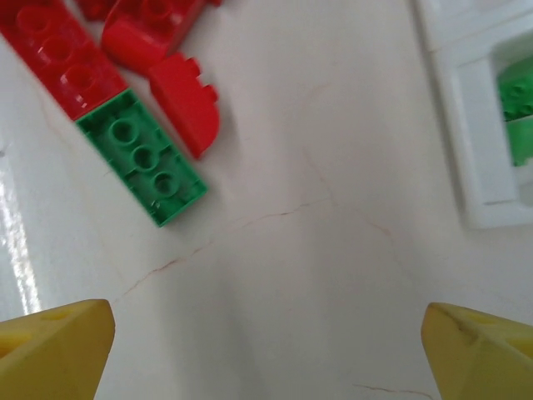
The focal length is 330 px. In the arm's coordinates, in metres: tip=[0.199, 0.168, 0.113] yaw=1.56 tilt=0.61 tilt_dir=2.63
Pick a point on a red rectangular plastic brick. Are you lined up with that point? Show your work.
Red rectangular plastic brick: pixel (47, 37)
Where the gripper would land if lowered vertically: (213, 268)
Error right in the picture ≈ -0.083 m
Error up in the picture ≈ 0.112 m
Picture right, in the arm's axes = (cos(yaw), sin(yaw)) = (cos(1.56), sin(1.56)) = (0.011, 1.000)
Picture up, in the arm's axes = (-sin(yaw), cos(yaw)) = (-1.000, 0.011)
Move = error right × picture right + error up × picture up = -0.083 × (0.011, 1.000) + 0.112 × (-1.000, 0.011) = (-0.113, -0.082) m
Target = tip + move = (0.199, 0.168) + (-0.113, -0.082) = (0.086, 0.086) m
Distance to move = √((-0.113)² + (-0.082)²) = 0.140 m
Lined up (within 0.02 m)? 0.140 ≥ 0.02, so no
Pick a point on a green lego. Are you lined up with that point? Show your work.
Green lego: pixel (121, 128)
Where the gripper would land if lowered vertically: (213, 268)
Error right in the picture ≈ -0.050 m
Error up in the picture ≈ 0.071 m
Picture right, in the arm's axes = (cos(yaw), sin(yaw)) = (cos(1.56), sin(1.56)) = (0.011, 1.000)
Picture up, in the arm's axes = (-sin(yaw), cos(yaw)) = (-1.000, 0.011)
Move = error right × picture right + error up × picture up = -0.050 × (0.011, 1.000) + 0.071 × (-1.000, 0.011) = (-0.072, -0.049) m
Target = tip + move = (0.199, 0.168) + (-0.072, -0.049) = (0.127, 0.119) m
Distance to move = √((-0.072)² + (-0.049)²) = 0.087 m
Lined up (within 0.02 m)? 0.087 ≥ 0.02, so no
